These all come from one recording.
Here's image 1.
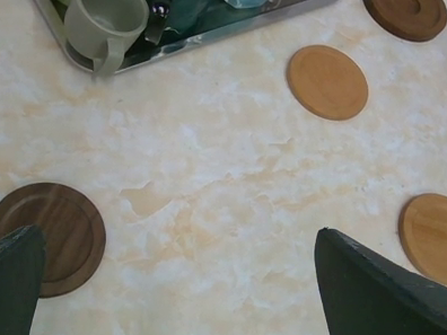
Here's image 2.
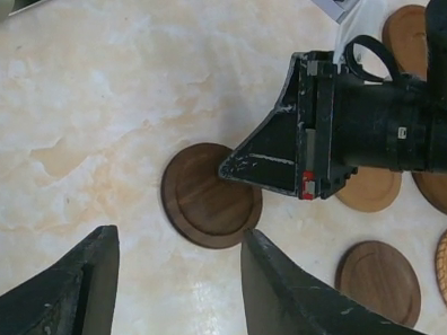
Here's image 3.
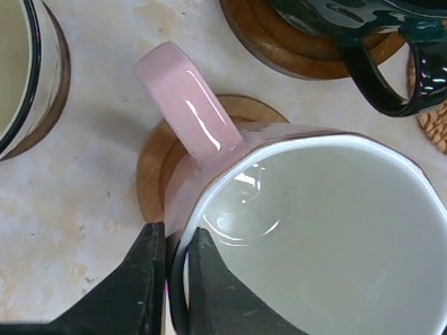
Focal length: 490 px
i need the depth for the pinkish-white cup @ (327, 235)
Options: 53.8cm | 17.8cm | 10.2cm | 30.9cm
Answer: 17.8cm
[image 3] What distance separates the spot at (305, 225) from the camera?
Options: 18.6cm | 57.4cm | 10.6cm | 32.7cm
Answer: 18.6cm
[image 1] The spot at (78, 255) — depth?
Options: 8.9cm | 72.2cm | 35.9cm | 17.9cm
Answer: 35.9cm
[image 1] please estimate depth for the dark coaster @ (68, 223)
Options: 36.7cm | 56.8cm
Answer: 36.7cm
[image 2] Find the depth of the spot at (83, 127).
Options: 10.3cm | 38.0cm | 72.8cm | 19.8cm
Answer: 38.0cm
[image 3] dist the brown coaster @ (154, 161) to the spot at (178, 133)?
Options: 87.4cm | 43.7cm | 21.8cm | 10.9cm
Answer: 10.9cm
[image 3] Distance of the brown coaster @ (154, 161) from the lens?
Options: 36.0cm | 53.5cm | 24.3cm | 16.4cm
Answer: 24.3cm
